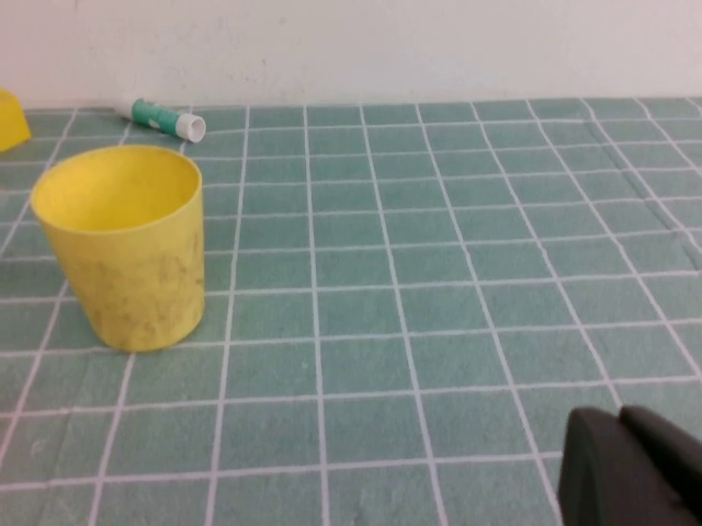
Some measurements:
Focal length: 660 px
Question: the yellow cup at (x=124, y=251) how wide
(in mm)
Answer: 71

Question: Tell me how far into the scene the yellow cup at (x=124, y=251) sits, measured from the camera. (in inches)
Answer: 11.8

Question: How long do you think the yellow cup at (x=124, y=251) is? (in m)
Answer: 0.108

